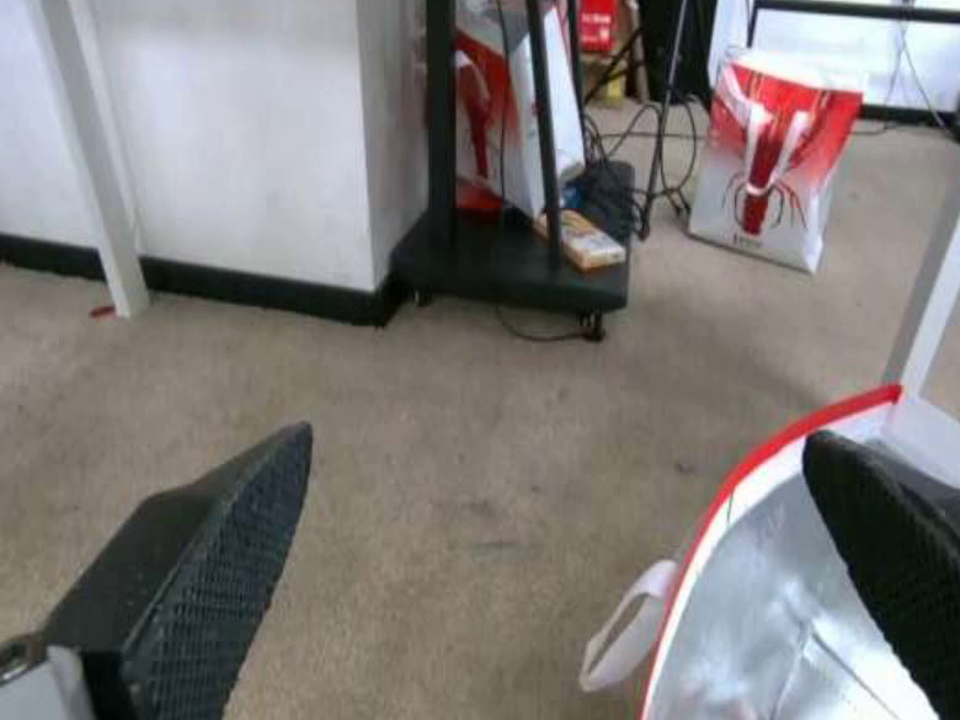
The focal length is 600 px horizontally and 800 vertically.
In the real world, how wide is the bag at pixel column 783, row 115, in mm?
Best guess: 259 millimetres.
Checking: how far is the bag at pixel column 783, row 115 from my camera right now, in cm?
Estimated at 120.9 centimetres.
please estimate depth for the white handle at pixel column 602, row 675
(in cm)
Approximately 32.5 centimetres.
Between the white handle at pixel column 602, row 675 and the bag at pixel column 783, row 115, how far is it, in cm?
Around 117.4 centimetres, point to point.
